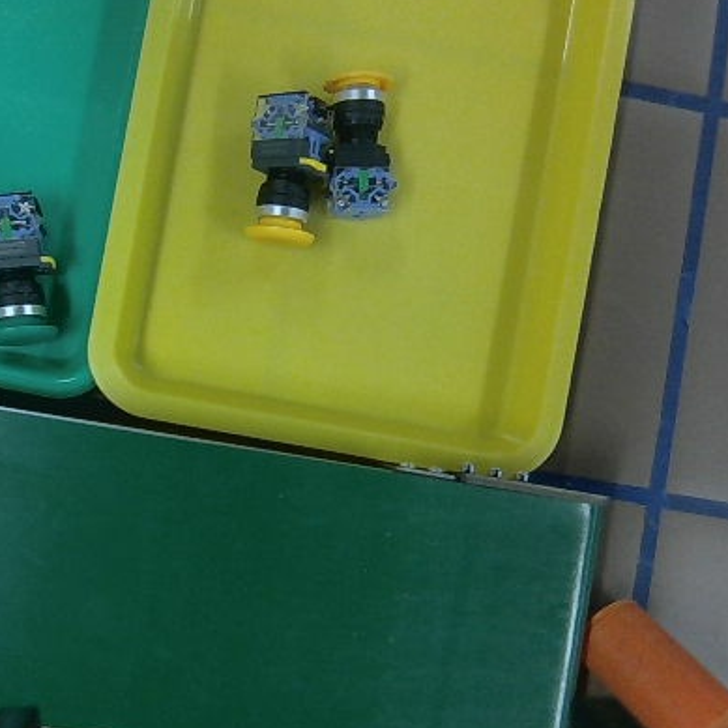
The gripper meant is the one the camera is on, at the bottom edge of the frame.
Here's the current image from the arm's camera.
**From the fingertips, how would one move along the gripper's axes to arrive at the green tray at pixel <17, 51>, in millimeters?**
left 135 mm / up 219 mm / forward 352 mm

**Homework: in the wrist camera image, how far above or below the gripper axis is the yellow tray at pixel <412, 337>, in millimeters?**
up 60 mm

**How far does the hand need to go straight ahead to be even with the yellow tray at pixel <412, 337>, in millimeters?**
about 349 mm

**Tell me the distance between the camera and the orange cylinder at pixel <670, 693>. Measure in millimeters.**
about 446 mm

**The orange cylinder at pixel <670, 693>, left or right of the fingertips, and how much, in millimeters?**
right 210 mm

